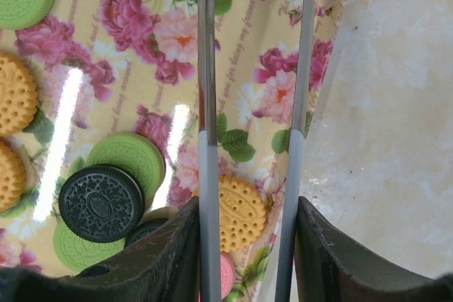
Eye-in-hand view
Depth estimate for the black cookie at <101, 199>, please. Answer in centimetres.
19.4 cm
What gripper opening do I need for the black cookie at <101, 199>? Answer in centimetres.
4.6 cm
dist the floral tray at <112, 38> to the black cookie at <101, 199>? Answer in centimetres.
9.3 cm
